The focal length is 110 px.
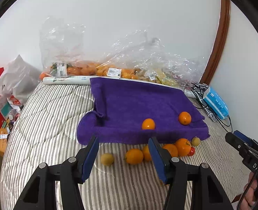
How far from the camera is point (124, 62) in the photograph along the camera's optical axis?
42.4cm

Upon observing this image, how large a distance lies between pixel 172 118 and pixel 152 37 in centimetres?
38.1

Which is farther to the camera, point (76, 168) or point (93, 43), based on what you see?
point (93, 43)

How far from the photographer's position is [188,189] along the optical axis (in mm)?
152

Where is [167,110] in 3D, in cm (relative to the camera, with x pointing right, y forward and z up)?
(12.7, 33.9, -1.7)

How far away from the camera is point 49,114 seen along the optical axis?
9.12 inches

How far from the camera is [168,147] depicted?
0.203 m

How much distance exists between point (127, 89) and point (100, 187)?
29.7 cm

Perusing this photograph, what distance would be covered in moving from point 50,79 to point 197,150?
0.540 m

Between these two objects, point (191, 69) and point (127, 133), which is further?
point (191, 69)

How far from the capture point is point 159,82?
0.432 m

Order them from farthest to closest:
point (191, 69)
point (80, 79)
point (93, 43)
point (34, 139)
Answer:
point (191, 69) > point (93, 43) > point (80, 79) > point (34, 139)

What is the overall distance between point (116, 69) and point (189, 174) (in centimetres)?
41.7

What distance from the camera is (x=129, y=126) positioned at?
0.257 metres

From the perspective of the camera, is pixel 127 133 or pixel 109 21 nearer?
pixel 127 133

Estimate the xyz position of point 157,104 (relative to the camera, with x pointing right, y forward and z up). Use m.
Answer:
(0.098, 0.353, 0.003)

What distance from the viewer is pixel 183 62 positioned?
414mm

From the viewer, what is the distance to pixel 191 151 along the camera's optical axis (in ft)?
0.703

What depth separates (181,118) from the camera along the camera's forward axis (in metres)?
0.291

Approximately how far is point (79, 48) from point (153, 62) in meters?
0.311

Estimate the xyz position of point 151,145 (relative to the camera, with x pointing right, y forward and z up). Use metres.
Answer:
(0.023, 0.103, -0.041)

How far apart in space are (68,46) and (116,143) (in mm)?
327

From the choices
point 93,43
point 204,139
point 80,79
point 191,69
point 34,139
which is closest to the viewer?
point 34,139
